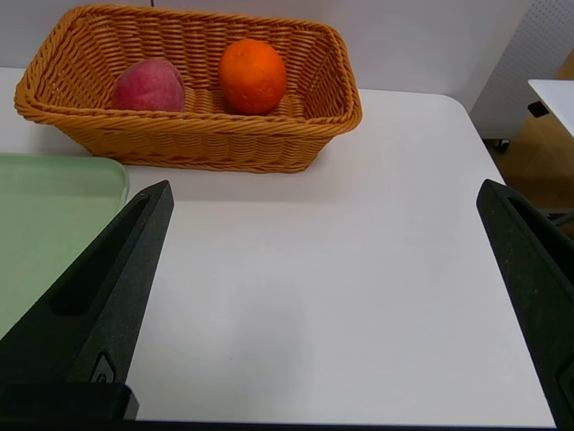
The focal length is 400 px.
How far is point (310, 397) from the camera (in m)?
0.279
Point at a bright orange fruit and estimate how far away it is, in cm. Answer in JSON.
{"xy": [251, 63], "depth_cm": 40.3}
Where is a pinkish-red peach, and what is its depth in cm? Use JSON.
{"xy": [149, 88], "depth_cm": 36.3}
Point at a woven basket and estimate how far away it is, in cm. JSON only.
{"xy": [105, 36], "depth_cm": 44.3}
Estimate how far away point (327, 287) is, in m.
0.340
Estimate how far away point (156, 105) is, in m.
0.365
